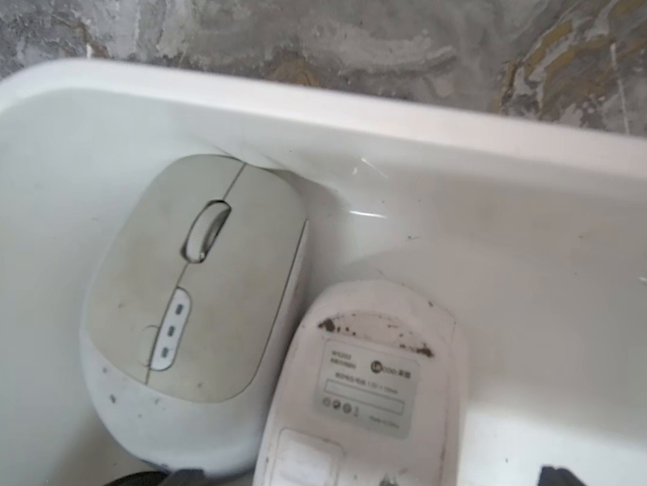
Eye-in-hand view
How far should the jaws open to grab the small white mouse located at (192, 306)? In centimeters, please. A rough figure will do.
It's about 6 centimeters across.
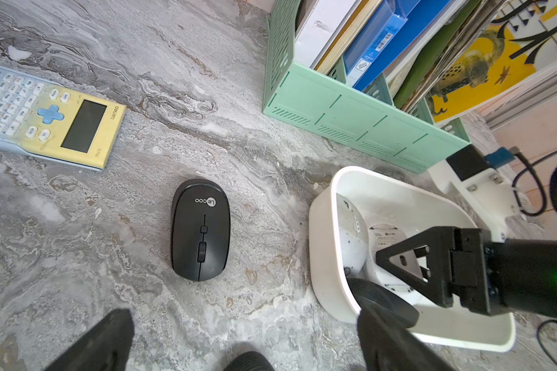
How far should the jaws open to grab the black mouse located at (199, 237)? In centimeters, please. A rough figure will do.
It's about 5 centimeters across.
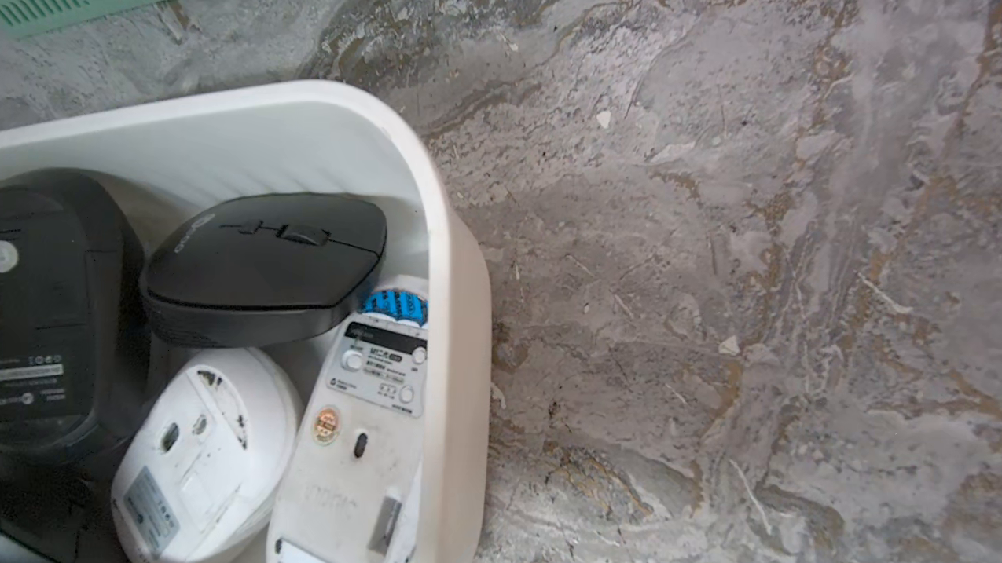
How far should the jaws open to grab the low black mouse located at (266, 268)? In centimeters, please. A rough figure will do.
It's about 5 centimeters across.
